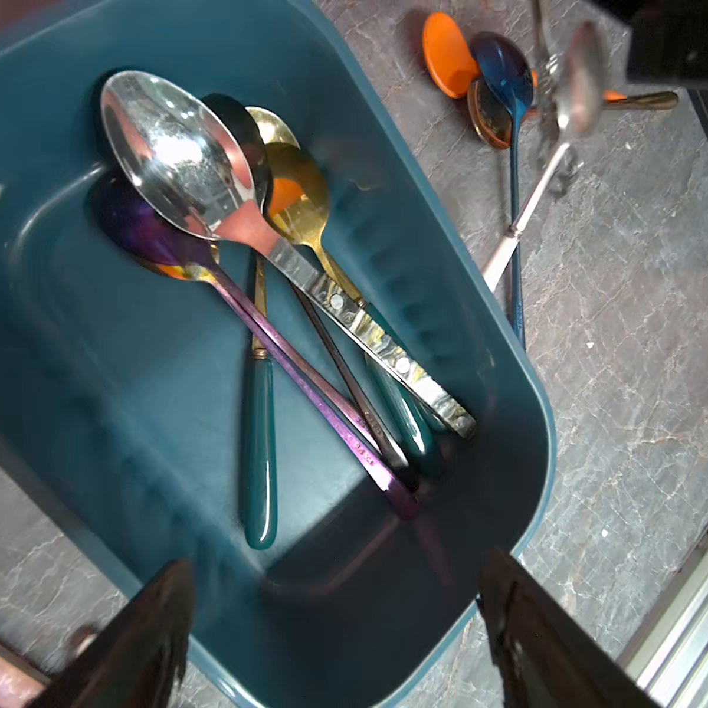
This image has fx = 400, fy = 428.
To center on the smaller group at (503, 67), the arm must translate right.
To be level with the smaller group at (503, 67), the gripper must still advance 8.5 inches.
